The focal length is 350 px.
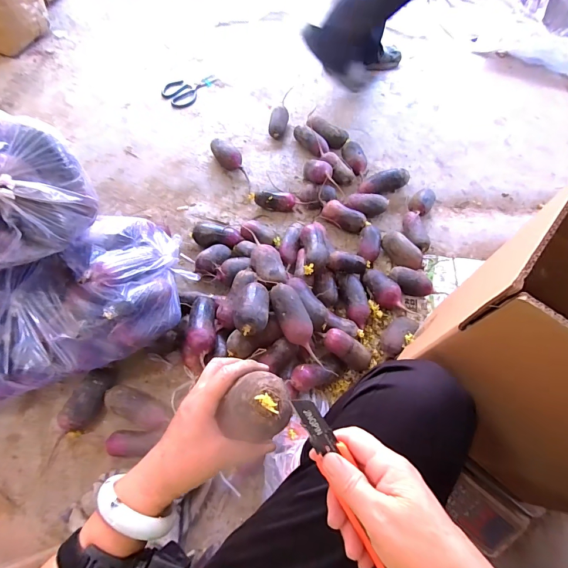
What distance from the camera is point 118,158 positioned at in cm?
103.8

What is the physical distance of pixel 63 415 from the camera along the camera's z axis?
682 millimetres

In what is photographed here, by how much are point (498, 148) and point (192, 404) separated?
1.193 meters

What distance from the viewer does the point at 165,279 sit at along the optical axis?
2.244 feet

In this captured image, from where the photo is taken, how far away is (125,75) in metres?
1.199

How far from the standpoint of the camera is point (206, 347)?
26.64 inches

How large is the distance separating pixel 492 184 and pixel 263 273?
758 millimetres

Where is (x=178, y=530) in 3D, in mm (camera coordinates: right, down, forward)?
(-188, 442, 619)

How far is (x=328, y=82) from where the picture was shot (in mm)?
1183

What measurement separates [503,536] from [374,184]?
804 mm

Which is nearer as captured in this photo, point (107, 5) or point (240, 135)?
point (240, 135)

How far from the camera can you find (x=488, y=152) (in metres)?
1.071

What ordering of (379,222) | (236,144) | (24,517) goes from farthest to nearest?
1. (236,144)
2. (379,222)
3. (24,517)

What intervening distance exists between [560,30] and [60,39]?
197.0cm

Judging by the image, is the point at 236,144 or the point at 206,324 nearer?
the point at 206,324

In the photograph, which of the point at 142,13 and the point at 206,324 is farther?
the point at 142,13

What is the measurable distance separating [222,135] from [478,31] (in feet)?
3.533

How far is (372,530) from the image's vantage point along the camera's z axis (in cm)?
23.1

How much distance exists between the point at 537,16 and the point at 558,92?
424 millimetres

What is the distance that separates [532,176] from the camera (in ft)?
3.342

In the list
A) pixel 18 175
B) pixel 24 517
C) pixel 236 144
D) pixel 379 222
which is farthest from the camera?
pixel 236 144

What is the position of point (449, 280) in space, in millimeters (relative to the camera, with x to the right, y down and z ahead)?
(408, -8, 855)

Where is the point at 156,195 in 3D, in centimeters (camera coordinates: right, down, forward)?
(-36.2, -25.3, 98.4)
